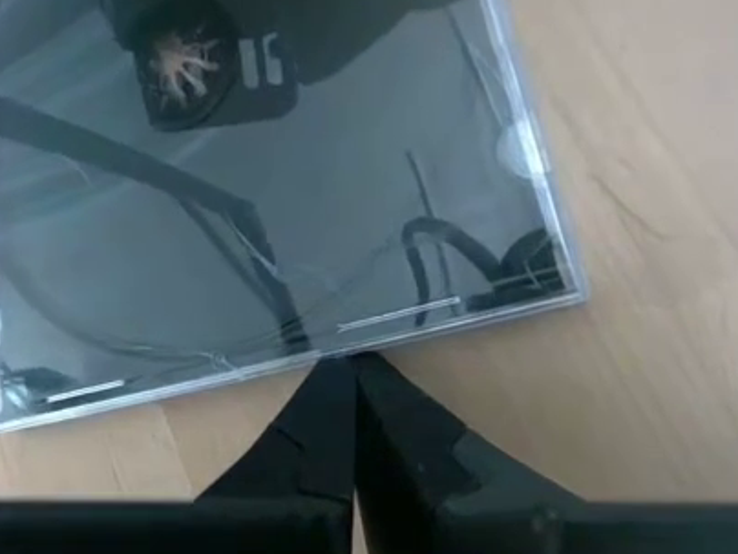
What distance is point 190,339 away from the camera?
10.9 cm

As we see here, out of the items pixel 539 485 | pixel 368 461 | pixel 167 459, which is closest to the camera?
pixel 539 485

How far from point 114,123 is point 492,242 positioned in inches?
3.10

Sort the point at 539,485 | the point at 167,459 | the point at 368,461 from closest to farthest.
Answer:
the point at 539,485 < the point at 368,461 < the point at 167,459

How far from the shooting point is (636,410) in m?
0.088

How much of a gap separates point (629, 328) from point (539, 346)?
0.040 feet

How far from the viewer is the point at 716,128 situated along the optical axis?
9.1cm

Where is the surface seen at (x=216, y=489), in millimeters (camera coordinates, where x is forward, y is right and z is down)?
(59, -16, 22)

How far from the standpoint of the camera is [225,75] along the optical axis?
11.2cm

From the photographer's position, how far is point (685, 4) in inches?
3.64

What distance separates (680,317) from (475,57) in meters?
0.052

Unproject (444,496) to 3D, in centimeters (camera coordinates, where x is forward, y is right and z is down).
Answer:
(6.0, 0.7, 2.2)

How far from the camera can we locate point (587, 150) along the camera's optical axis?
9.5cm

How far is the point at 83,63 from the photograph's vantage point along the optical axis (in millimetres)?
119

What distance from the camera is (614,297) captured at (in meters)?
0.090

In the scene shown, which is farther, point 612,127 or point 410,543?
point 612,127

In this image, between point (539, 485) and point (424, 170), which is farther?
point (424, 170)

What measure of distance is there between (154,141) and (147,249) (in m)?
0.022

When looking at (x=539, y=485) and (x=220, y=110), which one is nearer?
(x=539, y=485)

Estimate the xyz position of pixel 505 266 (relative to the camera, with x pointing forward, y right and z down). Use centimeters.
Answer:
(9.8, 2.1, -0.2)

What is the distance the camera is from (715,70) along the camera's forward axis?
0.091 meters

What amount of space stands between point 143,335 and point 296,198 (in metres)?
0.041

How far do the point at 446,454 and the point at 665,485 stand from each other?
0.039 m
